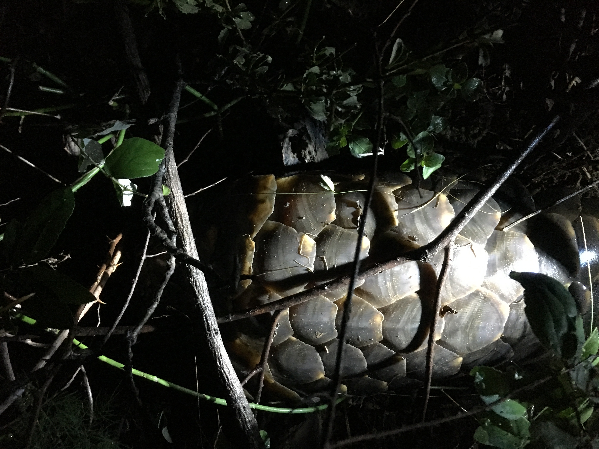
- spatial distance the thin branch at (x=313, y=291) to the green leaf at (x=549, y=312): 15.7 cm
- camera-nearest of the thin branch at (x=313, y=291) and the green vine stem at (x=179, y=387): the thin branch
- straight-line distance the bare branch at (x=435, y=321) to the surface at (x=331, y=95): 19.5 cm
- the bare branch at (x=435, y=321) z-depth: 34.8 cm
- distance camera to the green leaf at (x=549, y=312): 29.2 cm
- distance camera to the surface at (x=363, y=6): 41.1 cm
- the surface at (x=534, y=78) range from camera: 43.1 cm
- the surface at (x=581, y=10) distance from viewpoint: 37.6 cm
